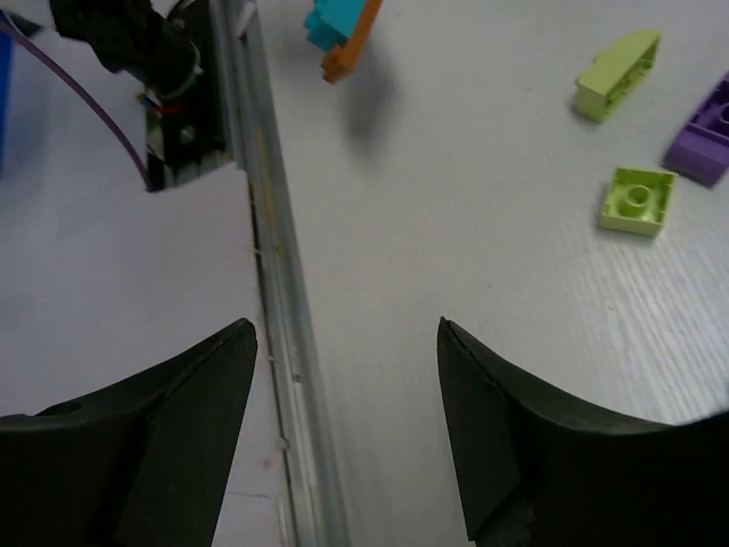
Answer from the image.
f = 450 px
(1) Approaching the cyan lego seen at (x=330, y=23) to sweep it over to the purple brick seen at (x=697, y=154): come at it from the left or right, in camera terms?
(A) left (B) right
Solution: (A)
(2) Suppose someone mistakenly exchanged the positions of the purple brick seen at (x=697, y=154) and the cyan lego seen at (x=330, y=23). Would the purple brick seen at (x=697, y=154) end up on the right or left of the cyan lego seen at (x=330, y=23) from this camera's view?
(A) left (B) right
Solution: (A)
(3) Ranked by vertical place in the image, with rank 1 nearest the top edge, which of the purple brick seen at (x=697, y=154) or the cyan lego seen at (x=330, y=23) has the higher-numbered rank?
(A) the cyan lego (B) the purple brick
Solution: (B)
